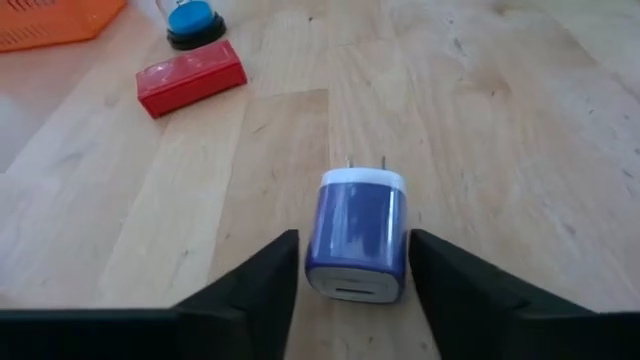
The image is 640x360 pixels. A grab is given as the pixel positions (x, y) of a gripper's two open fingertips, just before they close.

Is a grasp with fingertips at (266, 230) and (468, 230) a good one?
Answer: Yes

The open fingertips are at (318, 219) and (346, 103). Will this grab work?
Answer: No

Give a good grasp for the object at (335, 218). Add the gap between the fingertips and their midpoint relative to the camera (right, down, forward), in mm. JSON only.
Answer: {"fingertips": [[291, 244], [440, 254]], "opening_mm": 51, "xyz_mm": [14, 23, 111]}

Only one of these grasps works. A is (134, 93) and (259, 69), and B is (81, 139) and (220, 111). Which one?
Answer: A

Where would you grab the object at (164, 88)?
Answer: [[129, 111], [255, 60]]

